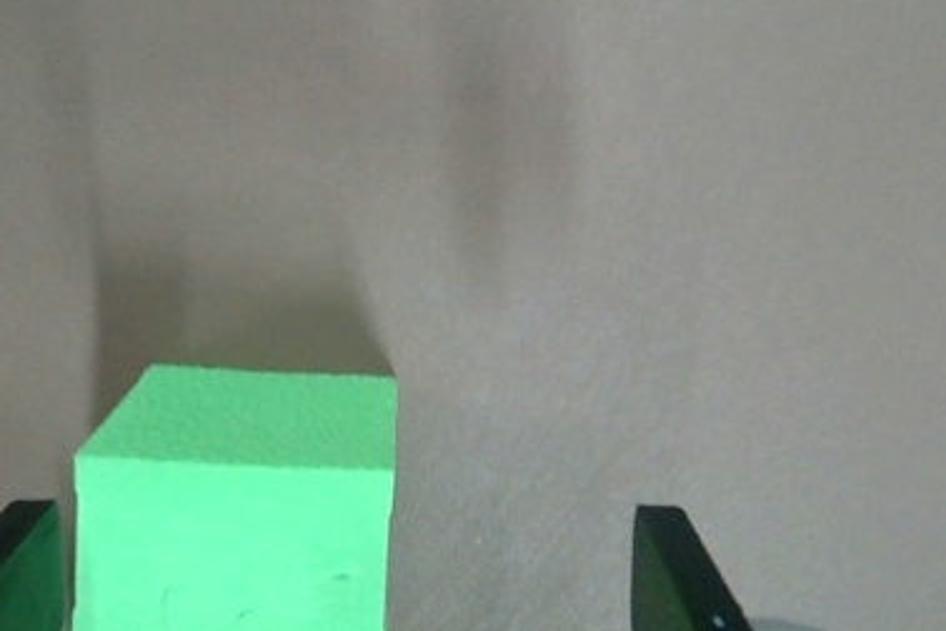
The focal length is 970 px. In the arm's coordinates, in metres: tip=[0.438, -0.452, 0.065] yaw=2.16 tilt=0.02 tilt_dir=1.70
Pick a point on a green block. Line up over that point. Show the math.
Green block: pixel (239, 597)
Spot straight below the gripper: (348, 551)
Offset right in the image ≈ -0.019 m
Offset up in the image ≈ -0.007 m
Image right, in the arm's axes = (cos(yaw), sin(yaw)) = (cos(2.16), sin(2.16)) = (-0.556, 0.831)
Image up, in the arm's axes = (-sin(yaw), cos(yaw)) = (-0.831, -0.556)
Move = offset right × image right + offset up × image up = -0.019 × (-0.556, 0.831) + (-0.007) × (-0.831, -0.556) = (0.016, -0.012) m
Target = tip + move = (0.438, -0.452) + (0.016, -0.012) = (0.454, -0.464) m
Length of the move = √(0.016² + (-0.012)²) = 0.02000 m
Already lined up (within 0.02 m)? 0.02000 ≥ 0.02, so no
